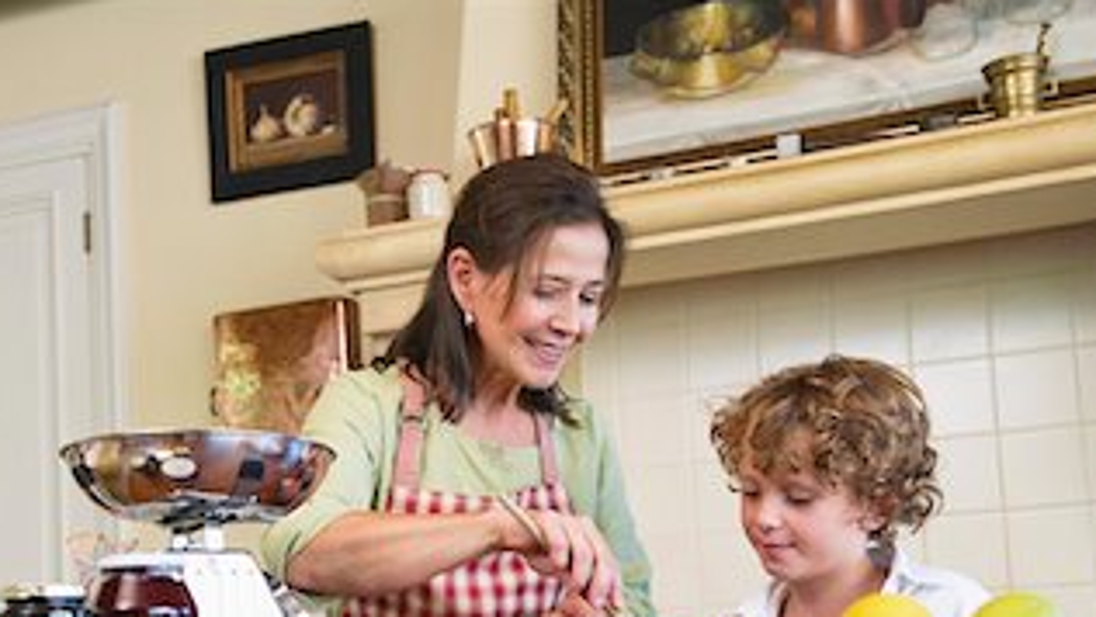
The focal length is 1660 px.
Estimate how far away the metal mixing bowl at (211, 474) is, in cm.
118.0
